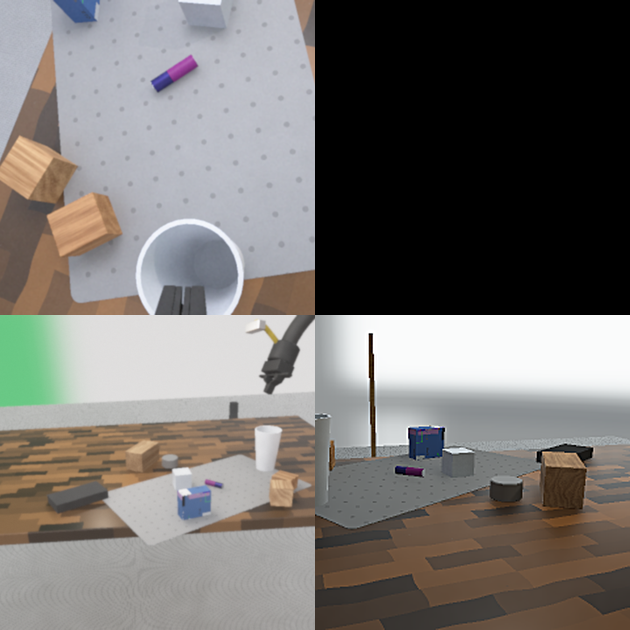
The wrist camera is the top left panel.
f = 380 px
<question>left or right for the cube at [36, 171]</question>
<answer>Left, that's it.</answer>
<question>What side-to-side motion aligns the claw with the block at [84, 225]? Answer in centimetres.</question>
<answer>For the block at [84, 225]: 10.5 centimetres to the left.</answer>
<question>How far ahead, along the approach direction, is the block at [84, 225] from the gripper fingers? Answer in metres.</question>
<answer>About 0.188 metres, forward only.</answer>
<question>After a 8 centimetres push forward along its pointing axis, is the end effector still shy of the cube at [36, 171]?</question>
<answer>yes</answer>
